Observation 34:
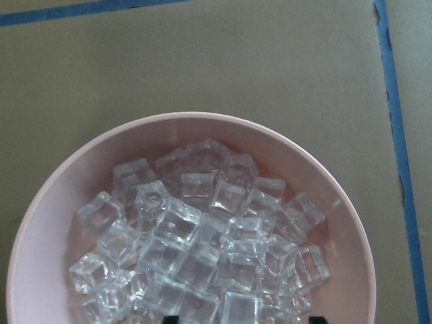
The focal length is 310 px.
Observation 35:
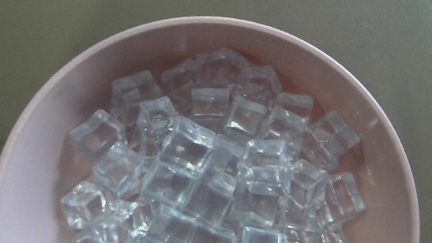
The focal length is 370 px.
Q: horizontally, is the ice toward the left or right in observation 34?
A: left
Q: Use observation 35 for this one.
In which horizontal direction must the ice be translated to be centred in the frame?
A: right
